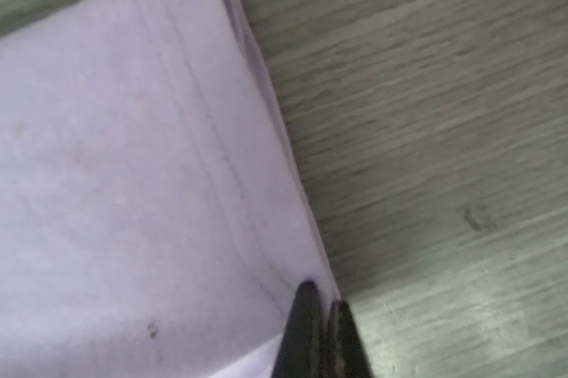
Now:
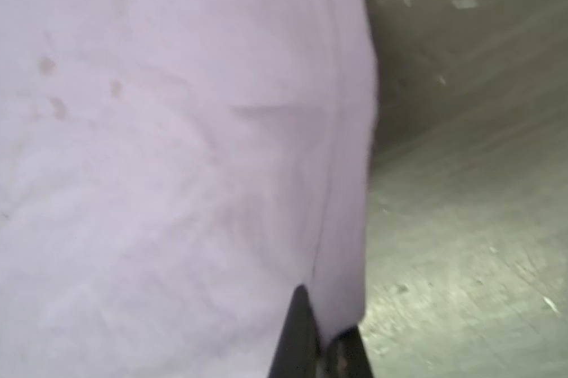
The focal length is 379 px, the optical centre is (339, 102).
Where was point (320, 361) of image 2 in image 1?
on the gripper
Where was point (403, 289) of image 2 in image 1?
out of view
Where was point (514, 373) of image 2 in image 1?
out of view
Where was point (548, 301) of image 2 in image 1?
out of view
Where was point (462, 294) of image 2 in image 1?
out of view
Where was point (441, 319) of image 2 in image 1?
out of view
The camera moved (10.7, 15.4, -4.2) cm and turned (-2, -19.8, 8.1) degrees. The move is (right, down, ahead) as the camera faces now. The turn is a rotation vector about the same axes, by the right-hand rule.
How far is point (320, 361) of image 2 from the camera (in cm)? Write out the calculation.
In image 1: it moves with the camera, so can't triangulate
Depth by eye ≈ 7.2 cm
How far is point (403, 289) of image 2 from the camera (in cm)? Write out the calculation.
In image 1: out of view, so can't triangulate
Depth by eye ≈ 14.1 cm
